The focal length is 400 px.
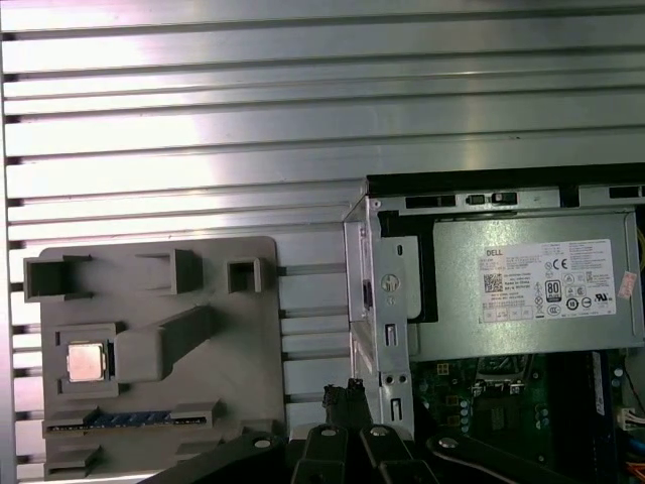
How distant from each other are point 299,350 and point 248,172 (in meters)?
0.175

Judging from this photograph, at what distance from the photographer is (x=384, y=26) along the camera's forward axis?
38.8 cm

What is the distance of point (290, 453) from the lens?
0.104m

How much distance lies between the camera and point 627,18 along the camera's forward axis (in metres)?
0.393

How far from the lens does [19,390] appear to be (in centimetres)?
36.8

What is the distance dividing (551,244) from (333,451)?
0.184 m

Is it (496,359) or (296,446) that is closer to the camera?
(296,446)

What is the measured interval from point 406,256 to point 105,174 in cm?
31.1

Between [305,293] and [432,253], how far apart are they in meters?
0.186

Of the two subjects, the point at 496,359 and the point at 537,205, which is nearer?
the point at 537,205

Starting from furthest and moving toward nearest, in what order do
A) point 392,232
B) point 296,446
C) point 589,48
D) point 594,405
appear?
point 589,48
point 594,405
point 392,232
point 296,446

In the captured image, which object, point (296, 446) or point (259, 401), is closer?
point (296, 446)

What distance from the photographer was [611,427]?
0.331 metres

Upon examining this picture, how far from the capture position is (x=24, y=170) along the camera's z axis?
0.376m

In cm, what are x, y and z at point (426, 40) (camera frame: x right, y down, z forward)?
(10.2, -20.3, 38.9)

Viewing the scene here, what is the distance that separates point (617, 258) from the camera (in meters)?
0.222

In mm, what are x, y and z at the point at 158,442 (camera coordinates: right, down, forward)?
(-150, 178, 360)

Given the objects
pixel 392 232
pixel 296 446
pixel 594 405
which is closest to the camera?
pixel 296 446

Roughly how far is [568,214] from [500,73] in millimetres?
230

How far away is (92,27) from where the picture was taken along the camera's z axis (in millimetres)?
382

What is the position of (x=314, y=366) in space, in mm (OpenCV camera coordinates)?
(-7, 112, 373)

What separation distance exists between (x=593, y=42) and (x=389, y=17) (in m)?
0.204

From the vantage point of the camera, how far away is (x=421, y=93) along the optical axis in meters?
0.387
